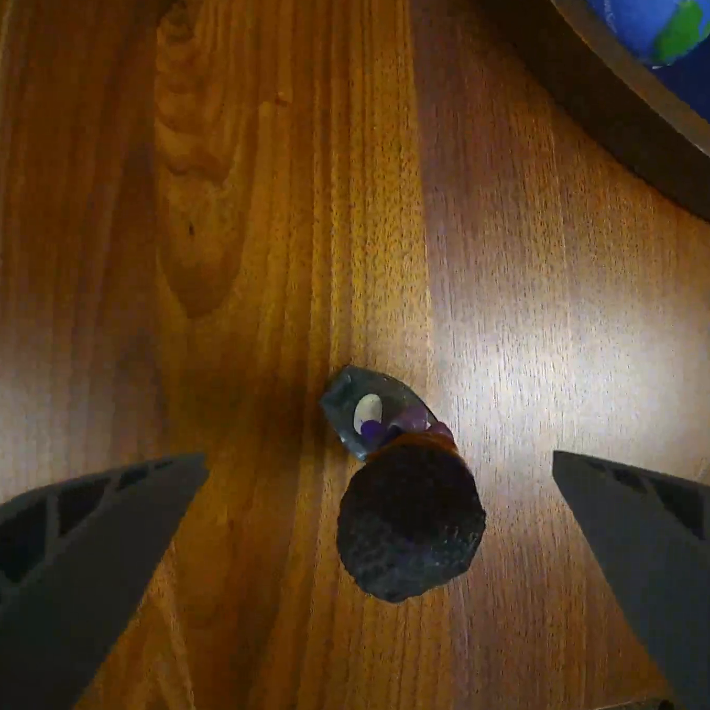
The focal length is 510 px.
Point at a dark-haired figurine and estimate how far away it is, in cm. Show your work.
Pixel: (413, 520)
Opposite edges: (346, 487), (471, 473)
Apparent size = sqrt((471 - 346)^2 + (487 - 473)^2) = 126 px
Real size: about 3.5 cm
Distance = focal length * real size / apparent size = 510 * 3.5 / 126 = 14.2 cm
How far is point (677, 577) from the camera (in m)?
0.071
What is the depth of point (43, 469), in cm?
22.6
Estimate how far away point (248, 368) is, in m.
0.232
